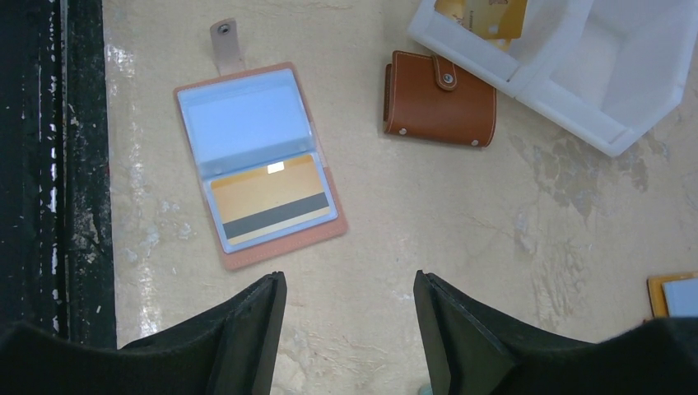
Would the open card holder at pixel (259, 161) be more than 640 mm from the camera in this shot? Nope.
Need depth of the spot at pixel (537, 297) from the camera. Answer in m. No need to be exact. ~0.34 m.
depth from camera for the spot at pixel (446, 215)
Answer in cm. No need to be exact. ~33 cm.
